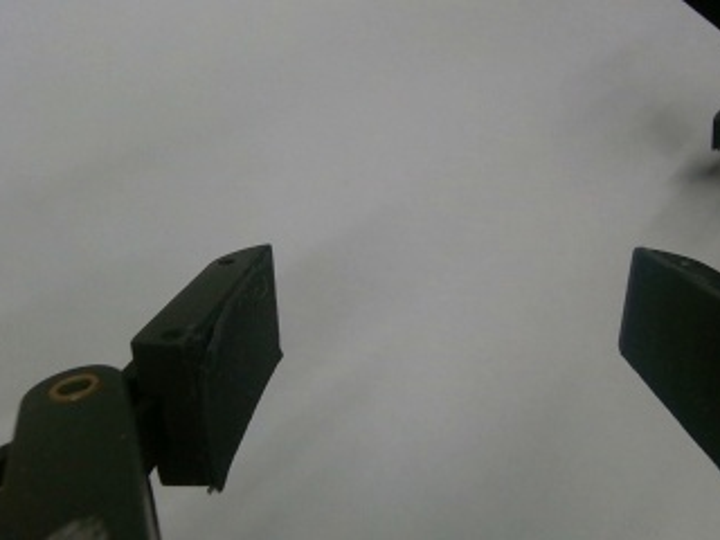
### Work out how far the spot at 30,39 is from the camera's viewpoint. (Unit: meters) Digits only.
0.222

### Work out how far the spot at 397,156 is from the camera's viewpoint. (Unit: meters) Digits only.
0.244

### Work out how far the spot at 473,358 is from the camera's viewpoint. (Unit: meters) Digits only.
0.202

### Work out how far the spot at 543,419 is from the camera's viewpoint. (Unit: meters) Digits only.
0.196

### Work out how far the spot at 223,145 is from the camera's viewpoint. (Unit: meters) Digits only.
0.221

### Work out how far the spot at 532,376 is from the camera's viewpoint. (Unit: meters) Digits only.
0.204

